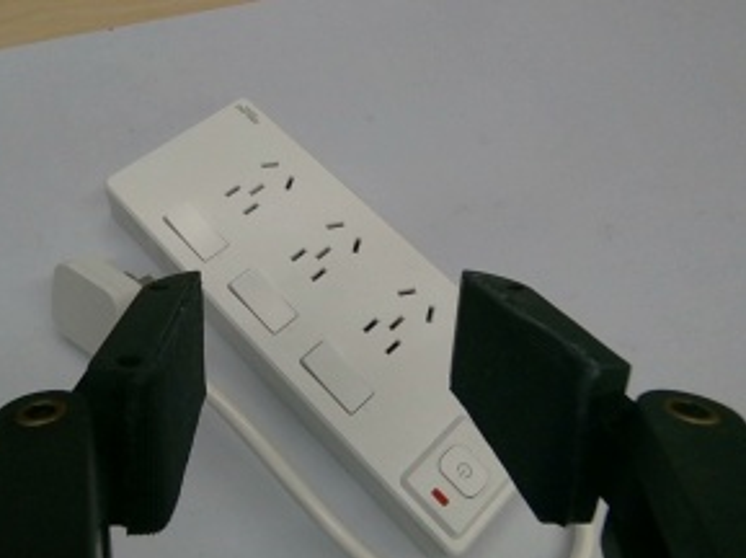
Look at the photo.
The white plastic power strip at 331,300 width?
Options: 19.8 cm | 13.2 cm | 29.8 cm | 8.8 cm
8.8 cm
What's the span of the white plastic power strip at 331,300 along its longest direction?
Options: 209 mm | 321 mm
209 mm
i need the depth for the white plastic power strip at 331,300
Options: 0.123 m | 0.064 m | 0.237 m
0.237 m
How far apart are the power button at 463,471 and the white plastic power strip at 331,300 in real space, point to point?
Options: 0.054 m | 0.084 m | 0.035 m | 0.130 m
0.084 m
